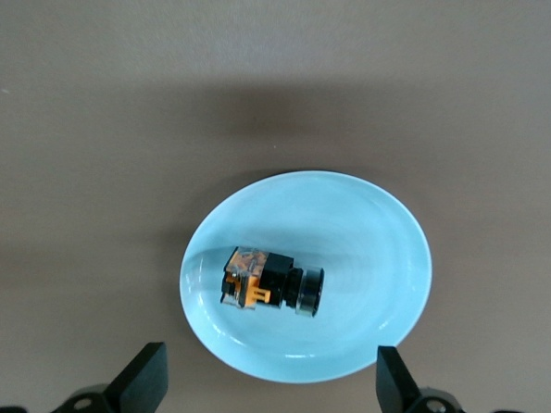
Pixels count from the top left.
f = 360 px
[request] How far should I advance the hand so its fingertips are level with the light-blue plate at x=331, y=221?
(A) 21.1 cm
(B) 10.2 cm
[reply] B
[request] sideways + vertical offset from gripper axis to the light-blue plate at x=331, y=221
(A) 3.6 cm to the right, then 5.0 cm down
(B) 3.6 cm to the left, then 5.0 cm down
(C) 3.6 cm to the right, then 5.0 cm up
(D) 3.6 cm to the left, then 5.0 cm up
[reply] C
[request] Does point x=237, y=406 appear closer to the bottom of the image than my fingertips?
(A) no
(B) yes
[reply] B
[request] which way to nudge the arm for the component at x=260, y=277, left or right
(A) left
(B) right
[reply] A
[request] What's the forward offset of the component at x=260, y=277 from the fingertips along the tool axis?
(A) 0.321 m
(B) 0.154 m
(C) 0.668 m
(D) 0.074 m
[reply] D
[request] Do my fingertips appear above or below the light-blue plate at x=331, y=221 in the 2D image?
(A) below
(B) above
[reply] A
